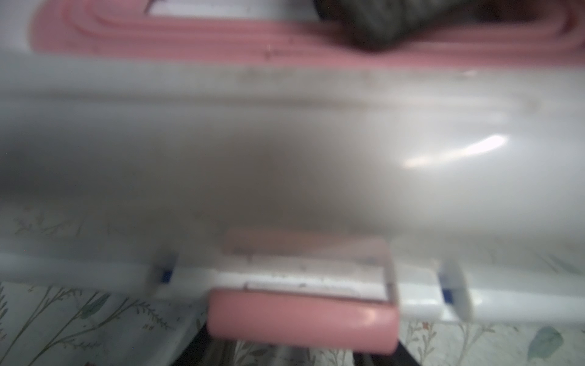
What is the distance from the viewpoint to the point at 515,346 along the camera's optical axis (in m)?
0.114

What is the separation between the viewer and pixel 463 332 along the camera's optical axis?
11.7 centimetres

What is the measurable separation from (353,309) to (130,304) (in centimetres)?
14.4

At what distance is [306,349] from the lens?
0.379 feet

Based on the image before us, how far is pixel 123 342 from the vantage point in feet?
0.390

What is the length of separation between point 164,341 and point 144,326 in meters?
0.016

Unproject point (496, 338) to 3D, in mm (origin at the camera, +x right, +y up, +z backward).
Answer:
(115, -82, -116)

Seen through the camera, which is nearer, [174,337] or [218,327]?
[218,327]

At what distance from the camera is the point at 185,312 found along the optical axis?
125mm

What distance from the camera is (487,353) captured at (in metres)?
0.113

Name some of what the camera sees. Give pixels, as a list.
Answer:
- pink latch (301, 320)

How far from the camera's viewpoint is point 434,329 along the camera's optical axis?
11.8 cm

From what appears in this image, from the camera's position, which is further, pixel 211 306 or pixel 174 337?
pixel 174 337

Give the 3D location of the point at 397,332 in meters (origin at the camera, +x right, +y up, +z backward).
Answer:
(0.028, -0.037, -0.055)

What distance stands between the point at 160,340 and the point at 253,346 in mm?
55

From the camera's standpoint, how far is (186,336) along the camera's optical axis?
0.392ft

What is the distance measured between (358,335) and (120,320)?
0.145 m
